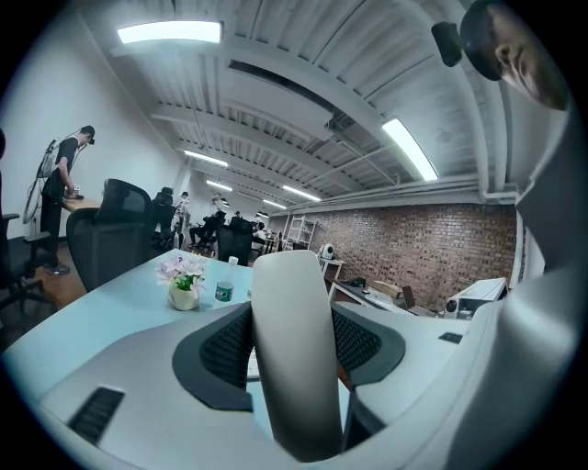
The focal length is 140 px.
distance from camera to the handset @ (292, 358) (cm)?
6.8
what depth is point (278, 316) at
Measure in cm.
8.1
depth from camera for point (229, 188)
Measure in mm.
4985
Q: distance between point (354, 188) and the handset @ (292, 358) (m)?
4.166
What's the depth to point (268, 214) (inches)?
220.9
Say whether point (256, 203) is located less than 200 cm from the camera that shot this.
No
